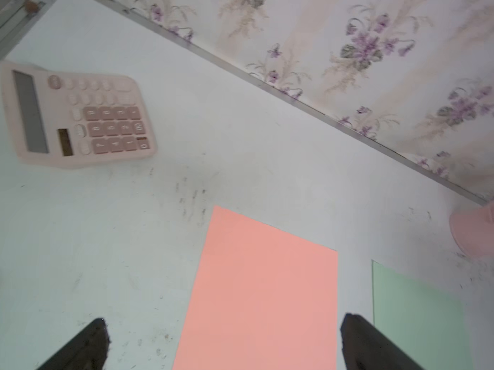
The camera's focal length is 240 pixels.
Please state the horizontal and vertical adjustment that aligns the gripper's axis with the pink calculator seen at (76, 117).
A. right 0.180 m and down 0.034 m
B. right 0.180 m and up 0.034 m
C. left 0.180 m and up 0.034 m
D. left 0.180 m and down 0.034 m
C
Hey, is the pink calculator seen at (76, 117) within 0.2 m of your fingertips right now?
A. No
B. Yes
A
